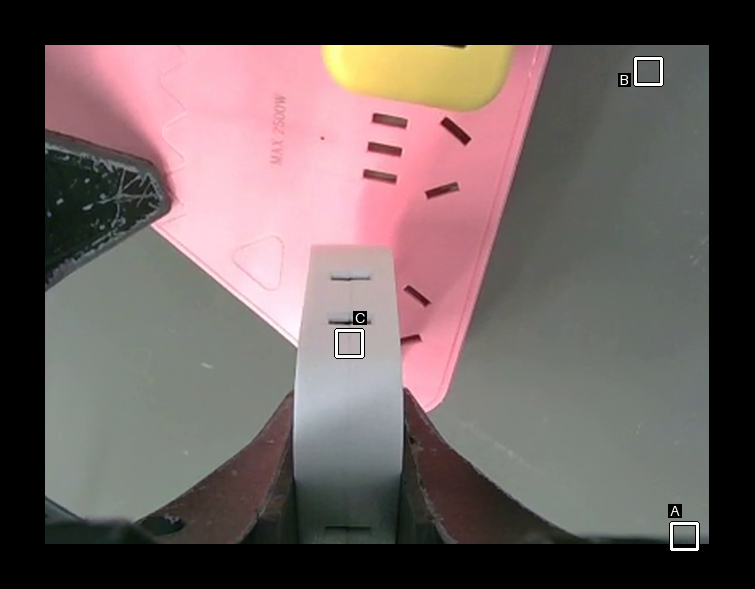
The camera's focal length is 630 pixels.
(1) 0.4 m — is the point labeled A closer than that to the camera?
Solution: yes
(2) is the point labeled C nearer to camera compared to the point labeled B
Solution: yes
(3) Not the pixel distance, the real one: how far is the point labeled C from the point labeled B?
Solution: 0.099 m
